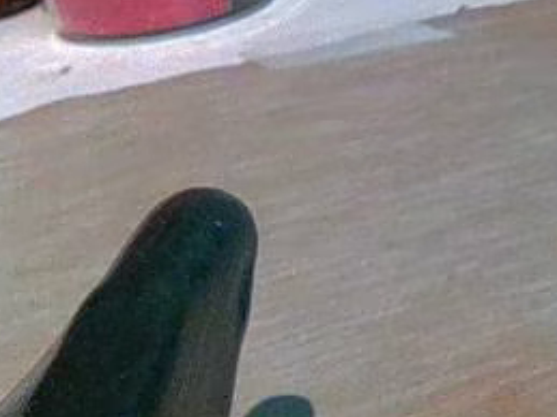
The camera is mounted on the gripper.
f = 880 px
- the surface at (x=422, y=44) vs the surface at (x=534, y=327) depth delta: 14.9 cm
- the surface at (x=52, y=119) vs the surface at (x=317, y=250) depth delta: 10.5 cm
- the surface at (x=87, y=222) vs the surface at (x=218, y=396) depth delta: 13.8 cm
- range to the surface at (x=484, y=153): 22.5 cm
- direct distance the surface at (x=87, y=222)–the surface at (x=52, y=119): 8.4 cm
